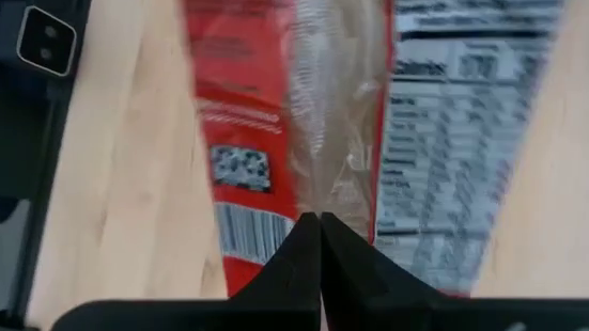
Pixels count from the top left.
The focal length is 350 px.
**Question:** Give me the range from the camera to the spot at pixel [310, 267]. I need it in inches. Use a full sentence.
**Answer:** The z-distance from the camera to the spot at pixel [310, 267] is 2.7 in.

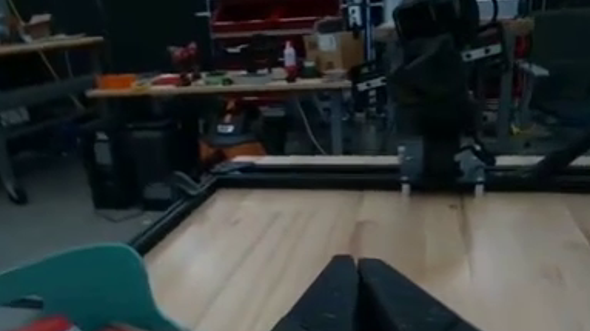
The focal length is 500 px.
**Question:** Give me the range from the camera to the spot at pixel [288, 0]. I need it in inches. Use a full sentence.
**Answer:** The z-distance from the camera to the spot at pixel [288, 0] is 133.9 in.

